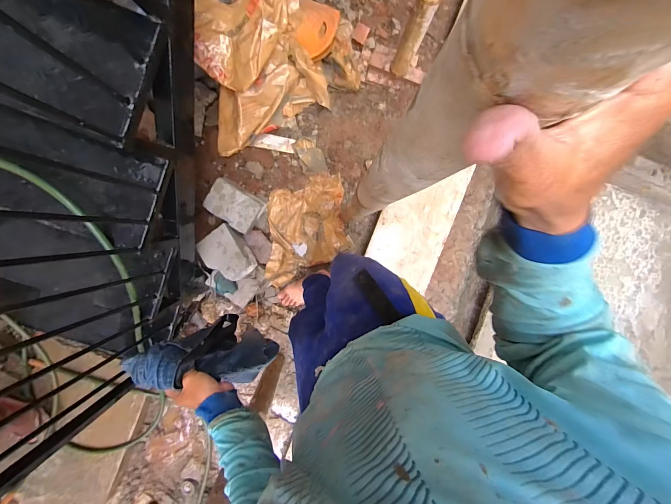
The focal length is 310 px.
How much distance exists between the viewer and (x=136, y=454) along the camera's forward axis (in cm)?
135.7

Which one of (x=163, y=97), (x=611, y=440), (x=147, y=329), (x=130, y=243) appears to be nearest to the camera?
(x=611, y=440)

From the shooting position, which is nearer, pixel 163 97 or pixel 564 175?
pixel 564 175

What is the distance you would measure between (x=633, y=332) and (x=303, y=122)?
1776 millimetres

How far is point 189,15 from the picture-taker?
66.6 centimetres

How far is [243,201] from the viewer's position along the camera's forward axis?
120.6 cm

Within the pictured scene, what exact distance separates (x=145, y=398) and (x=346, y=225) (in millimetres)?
1115

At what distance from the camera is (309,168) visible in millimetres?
1308

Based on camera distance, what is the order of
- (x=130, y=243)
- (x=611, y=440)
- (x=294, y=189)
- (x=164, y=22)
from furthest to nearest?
1. (x=294, y=189)
2. (x=130, y=243)
3. (x=164, y=22)
4. (x=611, y=440)

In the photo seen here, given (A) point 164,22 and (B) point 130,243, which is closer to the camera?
(A) point 164,22

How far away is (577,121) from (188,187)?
38.28 inches

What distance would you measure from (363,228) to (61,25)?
1085mm

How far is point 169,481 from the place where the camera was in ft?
4.54

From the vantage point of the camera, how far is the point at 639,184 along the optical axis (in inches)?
48.08

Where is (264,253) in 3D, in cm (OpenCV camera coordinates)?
(-30.3, 0.8, 133.5)

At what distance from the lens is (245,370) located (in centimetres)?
67.3

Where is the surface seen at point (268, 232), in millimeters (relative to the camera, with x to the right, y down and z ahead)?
(-291, -85, 1360)

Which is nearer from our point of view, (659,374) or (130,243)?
(130,243)

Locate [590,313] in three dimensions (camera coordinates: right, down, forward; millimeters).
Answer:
(220, 53, 269)

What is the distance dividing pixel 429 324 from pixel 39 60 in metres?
0.82

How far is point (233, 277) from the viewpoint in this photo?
3.948 feet

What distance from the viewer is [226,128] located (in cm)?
120.3

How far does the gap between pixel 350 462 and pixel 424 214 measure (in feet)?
3.87
